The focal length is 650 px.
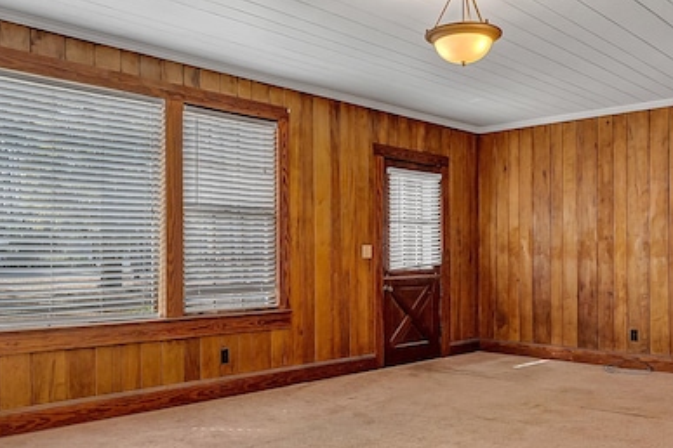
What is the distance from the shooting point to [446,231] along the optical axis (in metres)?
7.16

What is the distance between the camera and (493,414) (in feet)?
14.5

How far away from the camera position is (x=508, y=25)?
4.21 m

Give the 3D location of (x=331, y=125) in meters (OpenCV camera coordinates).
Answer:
(-0.04, -0.90, 6.11)

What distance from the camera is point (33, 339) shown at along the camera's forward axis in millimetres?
4197

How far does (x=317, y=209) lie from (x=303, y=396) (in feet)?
5.64

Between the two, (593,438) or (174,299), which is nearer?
(593,438)

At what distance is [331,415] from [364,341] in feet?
6.13

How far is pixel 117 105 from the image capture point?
4734mm

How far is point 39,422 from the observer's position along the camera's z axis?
415cm

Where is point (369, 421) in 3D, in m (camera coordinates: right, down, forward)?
(0.22, 1.31, 4.28)

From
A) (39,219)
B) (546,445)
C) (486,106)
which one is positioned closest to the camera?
(546,445)

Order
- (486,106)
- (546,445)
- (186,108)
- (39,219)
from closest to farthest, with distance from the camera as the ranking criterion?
(546,445), (39,219), (186,108), (486,106)

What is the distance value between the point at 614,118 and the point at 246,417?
4.65 meters

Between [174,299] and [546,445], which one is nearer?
[546,445]

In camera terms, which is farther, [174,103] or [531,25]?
[174,103]

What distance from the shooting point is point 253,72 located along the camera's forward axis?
17.9 feet

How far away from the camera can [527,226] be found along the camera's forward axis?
714 cm

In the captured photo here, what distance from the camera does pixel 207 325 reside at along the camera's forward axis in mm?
5092

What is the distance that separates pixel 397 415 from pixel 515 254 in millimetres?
3414

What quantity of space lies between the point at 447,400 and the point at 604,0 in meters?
2.94

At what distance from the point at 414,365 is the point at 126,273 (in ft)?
10.2

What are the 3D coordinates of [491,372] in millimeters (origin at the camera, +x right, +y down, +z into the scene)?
(1475, 1416, 6087)
